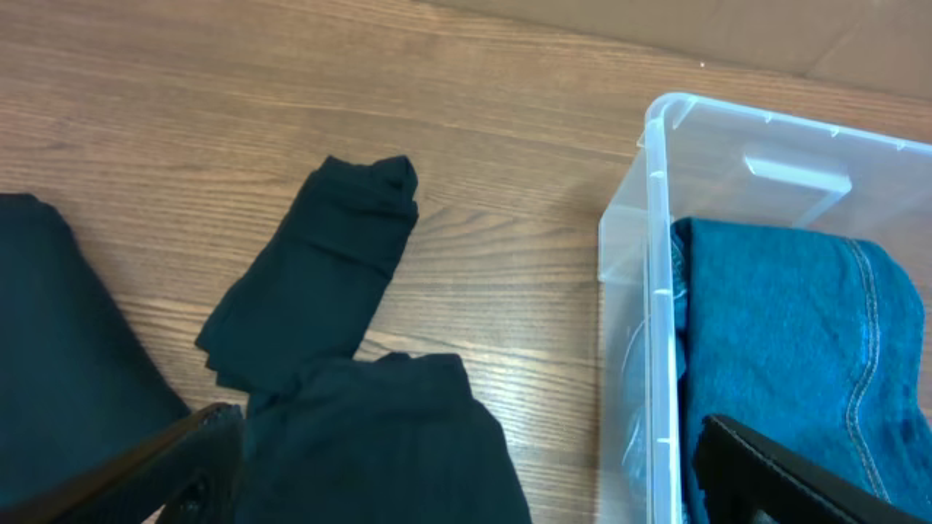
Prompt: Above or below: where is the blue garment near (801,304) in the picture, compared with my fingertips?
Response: Above.

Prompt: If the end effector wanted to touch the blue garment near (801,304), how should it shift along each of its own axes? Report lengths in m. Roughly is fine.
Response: right 0.25, down 0.11, forward 0.23

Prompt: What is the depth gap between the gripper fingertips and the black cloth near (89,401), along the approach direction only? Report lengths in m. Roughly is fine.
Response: 0.14

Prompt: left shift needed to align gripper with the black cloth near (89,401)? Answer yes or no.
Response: Yes.

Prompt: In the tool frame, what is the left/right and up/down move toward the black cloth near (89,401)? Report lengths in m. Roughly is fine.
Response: left 0.23, down 0.13

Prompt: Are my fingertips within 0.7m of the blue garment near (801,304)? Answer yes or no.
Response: Yes.

